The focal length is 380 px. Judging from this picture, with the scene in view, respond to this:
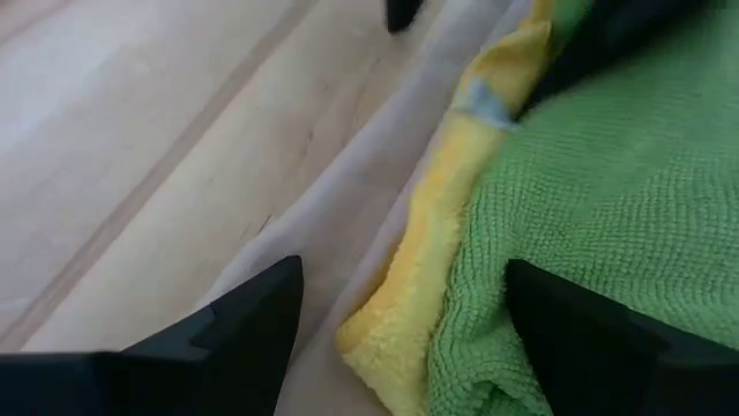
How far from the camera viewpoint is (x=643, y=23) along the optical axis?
0.09 meters

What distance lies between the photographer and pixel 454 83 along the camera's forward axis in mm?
148

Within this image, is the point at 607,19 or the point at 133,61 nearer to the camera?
the point at 607,19

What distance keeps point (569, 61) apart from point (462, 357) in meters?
0.08

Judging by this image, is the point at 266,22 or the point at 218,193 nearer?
the point at 218,193

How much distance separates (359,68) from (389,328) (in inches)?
3.84

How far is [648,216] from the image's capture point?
4.00 inches

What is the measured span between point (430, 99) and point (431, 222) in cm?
6.3

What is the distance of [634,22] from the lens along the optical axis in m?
0.09

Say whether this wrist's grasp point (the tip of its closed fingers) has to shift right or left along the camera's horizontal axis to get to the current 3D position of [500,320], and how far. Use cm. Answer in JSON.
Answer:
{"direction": "right", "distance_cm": 2.3}

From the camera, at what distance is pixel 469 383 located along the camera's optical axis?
0.09 m

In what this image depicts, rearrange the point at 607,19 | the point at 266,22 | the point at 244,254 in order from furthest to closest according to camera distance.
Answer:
1. the point at 266,22
2. the point at 244,254
3. the point at 607,19

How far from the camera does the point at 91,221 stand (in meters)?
0.11

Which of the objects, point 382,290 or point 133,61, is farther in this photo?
point 133,61

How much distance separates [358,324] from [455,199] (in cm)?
4.3

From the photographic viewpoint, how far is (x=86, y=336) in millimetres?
100

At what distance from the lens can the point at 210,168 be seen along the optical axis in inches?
4.75

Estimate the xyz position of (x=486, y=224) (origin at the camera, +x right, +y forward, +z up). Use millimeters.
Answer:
(32, 102, -4)

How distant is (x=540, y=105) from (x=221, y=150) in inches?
4.05

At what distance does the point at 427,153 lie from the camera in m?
0.13

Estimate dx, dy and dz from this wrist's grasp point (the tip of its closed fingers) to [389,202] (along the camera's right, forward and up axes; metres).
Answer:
(-0.004, 0.018, 0.021)

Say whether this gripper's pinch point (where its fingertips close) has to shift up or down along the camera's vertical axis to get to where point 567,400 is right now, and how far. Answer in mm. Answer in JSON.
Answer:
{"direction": "down", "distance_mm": 22}

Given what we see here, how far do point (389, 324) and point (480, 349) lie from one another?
0.02 meters

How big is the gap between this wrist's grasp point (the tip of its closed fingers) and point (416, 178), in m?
0.04

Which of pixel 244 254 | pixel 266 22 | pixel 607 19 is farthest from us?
pixel 266 22

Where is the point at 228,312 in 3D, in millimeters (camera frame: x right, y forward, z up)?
(-27, 70, -19)

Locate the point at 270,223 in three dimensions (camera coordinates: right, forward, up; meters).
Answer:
(-0.032, 0.118, -0.004)
